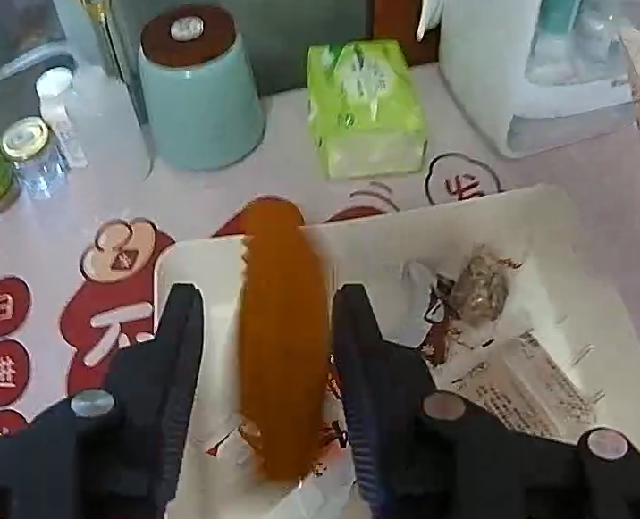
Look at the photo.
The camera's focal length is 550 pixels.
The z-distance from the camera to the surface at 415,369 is 9 cm.
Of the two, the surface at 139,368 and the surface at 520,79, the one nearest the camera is the surface at 139,368.
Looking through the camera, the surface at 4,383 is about 40 cm away.
